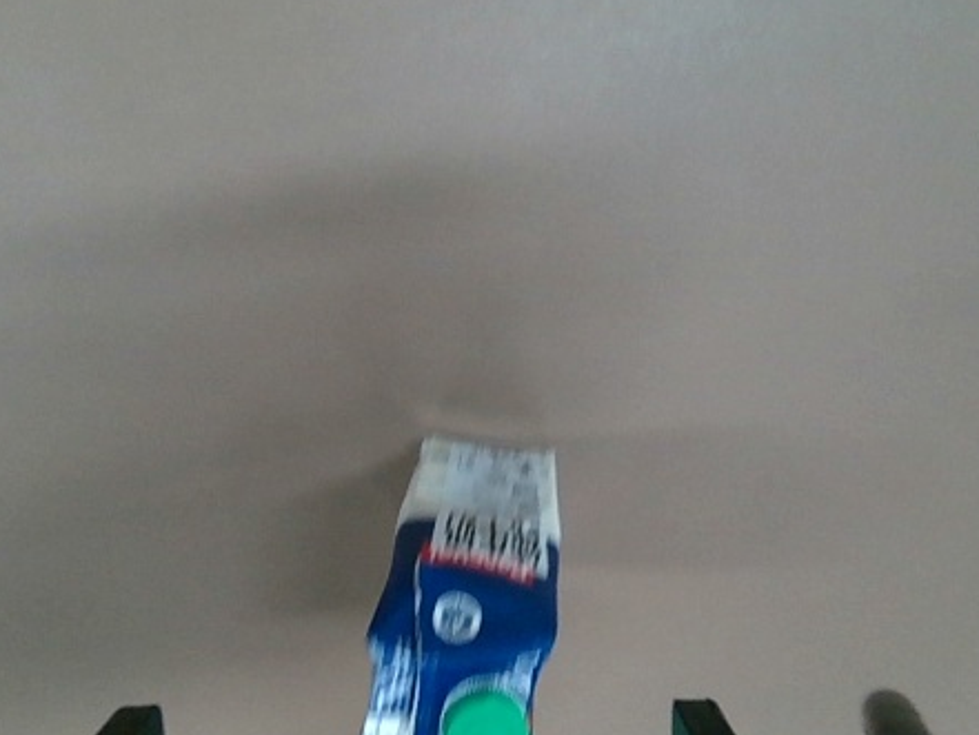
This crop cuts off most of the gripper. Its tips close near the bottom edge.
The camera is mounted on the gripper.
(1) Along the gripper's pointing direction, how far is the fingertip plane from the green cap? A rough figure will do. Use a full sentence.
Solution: The approach depth from the fingertips to the green cap is about 13 centimetres.
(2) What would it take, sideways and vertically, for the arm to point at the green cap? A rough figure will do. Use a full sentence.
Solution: Getting the TCP in line with the green cap takes 1 centimetre right and 7 centimetres down.
